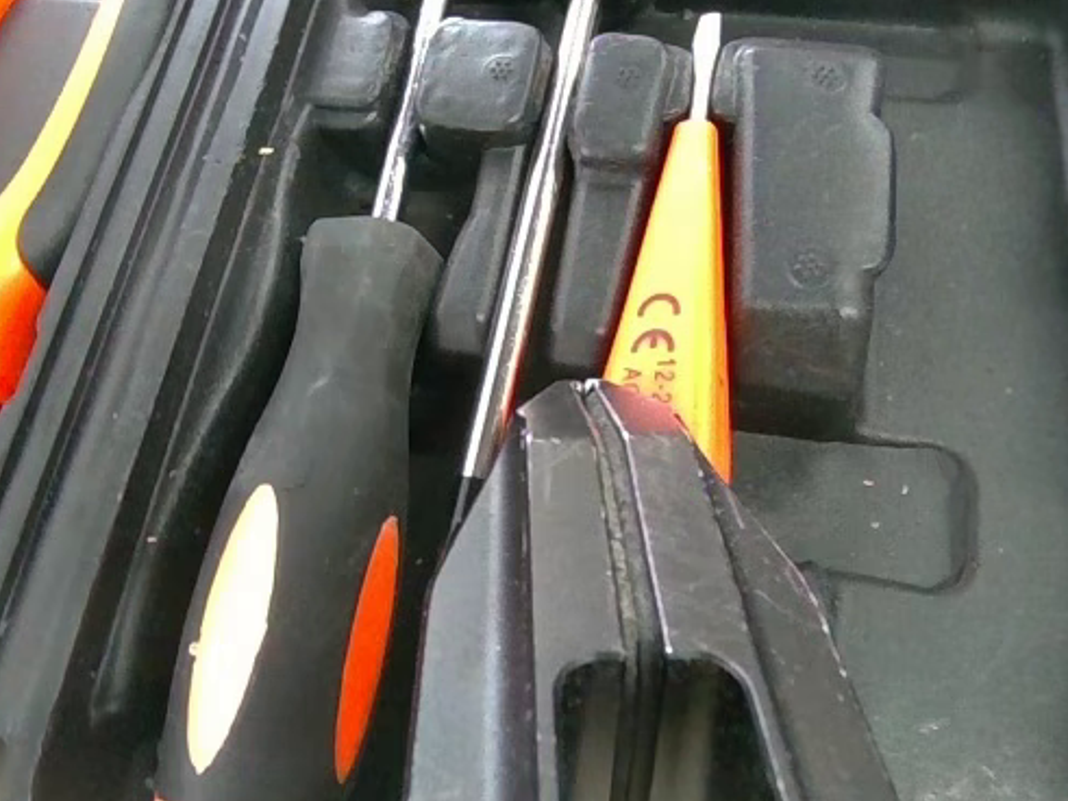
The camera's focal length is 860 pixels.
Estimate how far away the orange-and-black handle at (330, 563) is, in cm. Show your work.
Physical span ~ 2.3 cm
Endpoints: (211, 537), (398, 579)
Span in the image = sqrt((398 - 211)**2 + (579 - 537)**2) = 192 px
Depth = focal length * physical span / span in the image = 860 * 2.3 / 192 = 10.3 cm
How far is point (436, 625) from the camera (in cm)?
6.3
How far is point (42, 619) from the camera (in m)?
0.098
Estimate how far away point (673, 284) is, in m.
0.108
